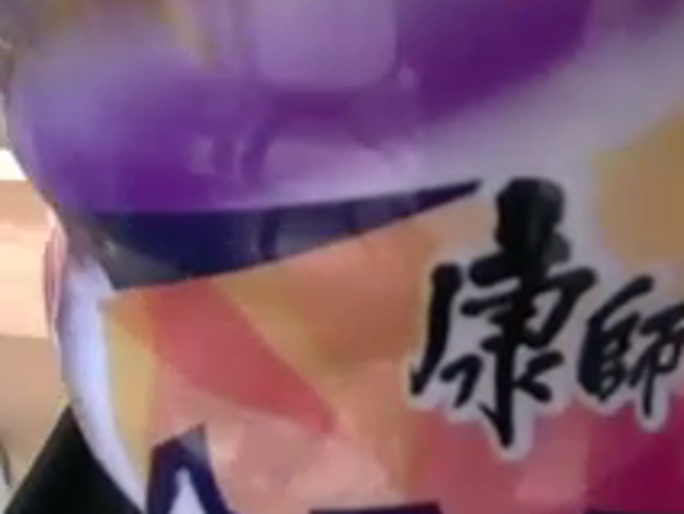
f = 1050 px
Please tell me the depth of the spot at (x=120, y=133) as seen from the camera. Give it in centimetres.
6.0 centimetres

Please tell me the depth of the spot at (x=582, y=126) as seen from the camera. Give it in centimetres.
5.6 centimetres

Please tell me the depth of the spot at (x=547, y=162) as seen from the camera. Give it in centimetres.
5.7 centimetres

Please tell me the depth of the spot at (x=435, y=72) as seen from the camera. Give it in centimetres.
5.4 centimetres

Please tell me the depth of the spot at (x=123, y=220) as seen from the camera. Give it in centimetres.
6.3 centimetres

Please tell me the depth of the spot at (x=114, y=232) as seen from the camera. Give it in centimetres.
6.4 centimetres

